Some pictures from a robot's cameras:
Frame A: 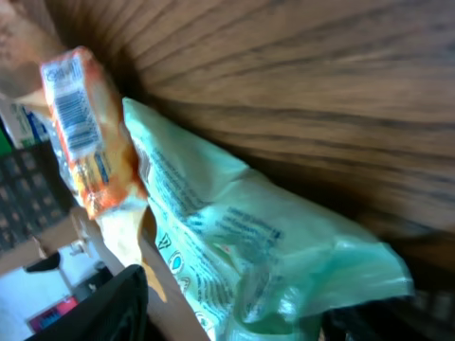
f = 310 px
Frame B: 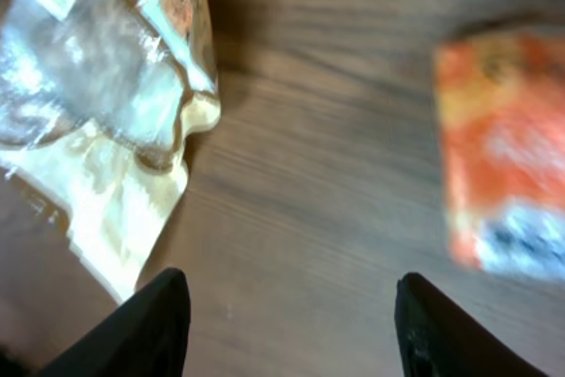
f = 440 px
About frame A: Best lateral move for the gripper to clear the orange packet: right.
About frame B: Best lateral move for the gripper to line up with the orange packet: right.
